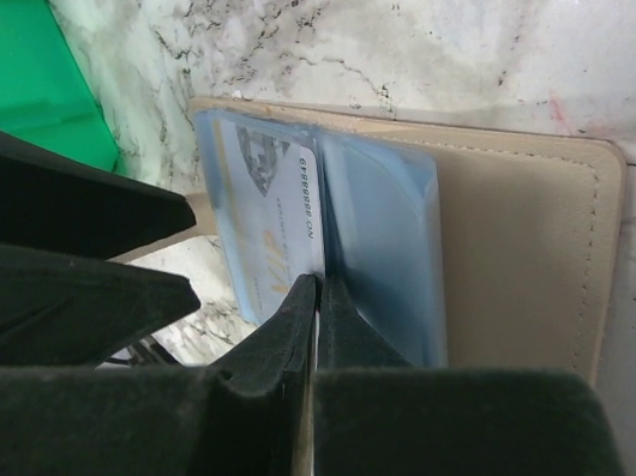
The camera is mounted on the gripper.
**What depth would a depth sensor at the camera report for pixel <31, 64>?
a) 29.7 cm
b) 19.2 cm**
a)

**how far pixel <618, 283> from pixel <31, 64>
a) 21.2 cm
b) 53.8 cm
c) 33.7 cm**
c)

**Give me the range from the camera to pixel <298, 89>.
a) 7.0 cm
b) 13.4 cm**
b)

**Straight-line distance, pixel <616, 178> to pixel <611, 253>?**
1.4 cm

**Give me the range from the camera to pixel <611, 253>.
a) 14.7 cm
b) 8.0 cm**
b)

